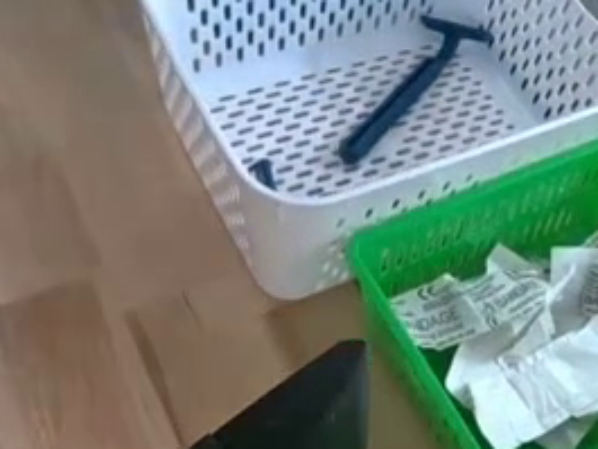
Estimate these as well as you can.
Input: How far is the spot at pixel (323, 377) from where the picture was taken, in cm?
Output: Looks like 9.0 cm.
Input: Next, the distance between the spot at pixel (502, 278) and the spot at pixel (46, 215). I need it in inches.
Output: My estimate is 7.5 in.
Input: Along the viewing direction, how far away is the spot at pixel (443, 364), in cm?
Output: Its depth is about 28.0 cm.
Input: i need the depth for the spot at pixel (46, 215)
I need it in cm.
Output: I'd say 32.7 cm.
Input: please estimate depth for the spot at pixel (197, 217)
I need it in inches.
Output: About 13.1 in from the camera.
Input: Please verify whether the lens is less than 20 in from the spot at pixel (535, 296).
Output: Yes.
